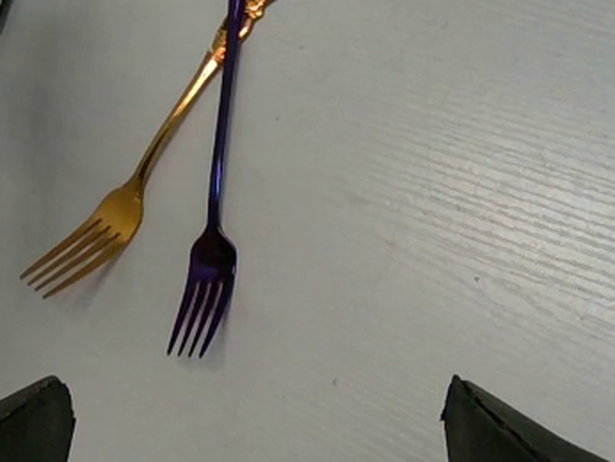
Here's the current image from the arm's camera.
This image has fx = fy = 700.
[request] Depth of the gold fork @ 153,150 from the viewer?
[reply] 34.6 cm
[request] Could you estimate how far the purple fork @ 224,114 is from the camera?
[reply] 33.4 cm
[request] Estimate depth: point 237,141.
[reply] 33.3 cm
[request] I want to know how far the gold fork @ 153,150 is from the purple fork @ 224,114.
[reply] 4.1 cm
